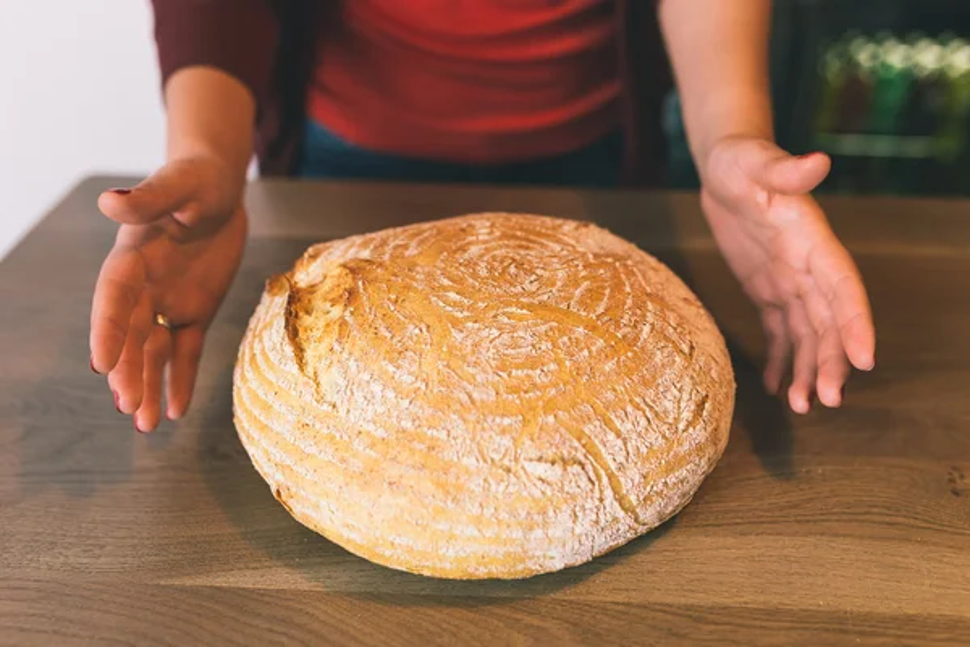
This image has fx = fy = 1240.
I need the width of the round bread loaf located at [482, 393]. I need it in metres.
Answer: approx. 0.285m
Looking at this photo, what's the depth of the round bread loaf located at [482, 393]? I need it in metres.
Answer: approx. 0.697m
